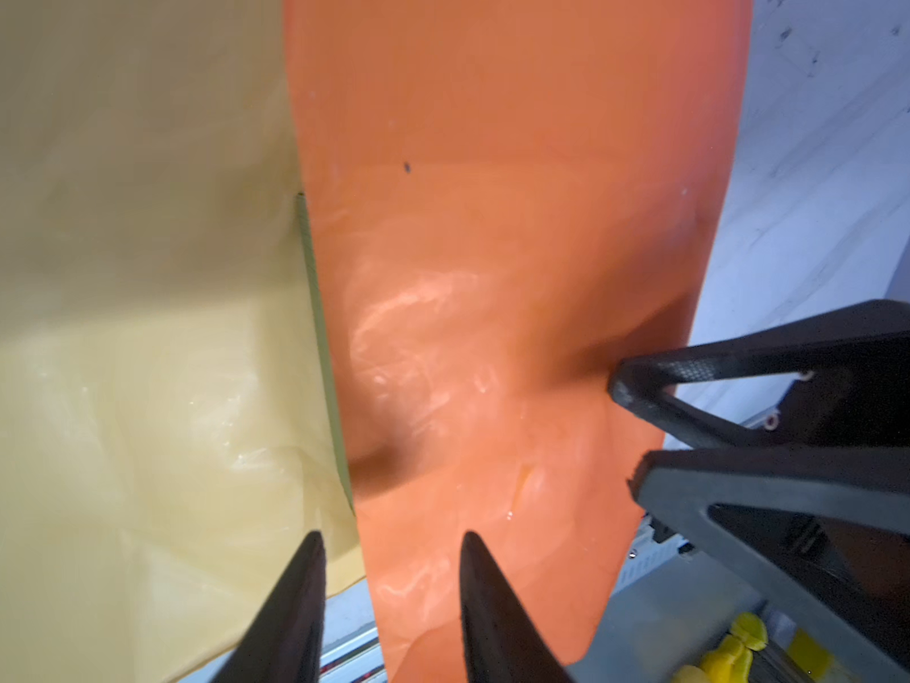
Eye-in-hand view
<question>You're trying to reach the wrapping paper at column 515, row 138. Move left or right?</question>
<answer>Right.</answer>
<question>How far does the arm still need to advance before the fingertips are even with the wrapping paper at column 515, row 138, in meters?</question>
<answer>0.027 meters.</answer>
